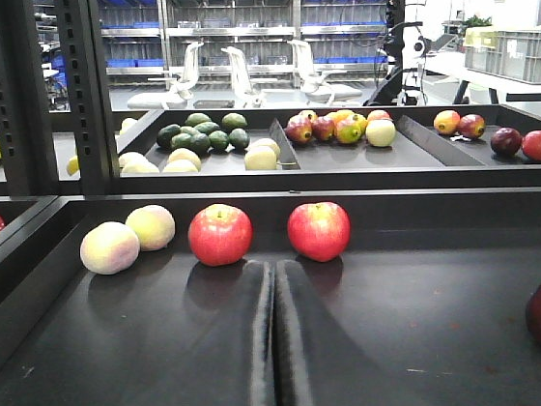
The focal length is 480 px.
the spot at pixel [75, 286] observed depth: 701 millimeters
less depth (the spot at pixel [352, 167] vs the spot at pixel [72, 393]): the spot at pixel [72, 393]
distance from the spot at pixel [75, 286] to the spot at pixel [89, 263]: 37 millimeters
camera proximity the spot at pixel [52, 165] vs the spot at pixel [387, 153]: the spot at pixel [52, 165]
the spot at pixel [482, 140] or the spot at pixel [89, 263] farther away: the spot at pixel [482, 140]
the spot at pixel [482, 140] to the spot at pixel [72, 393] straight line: 1302 millimeters
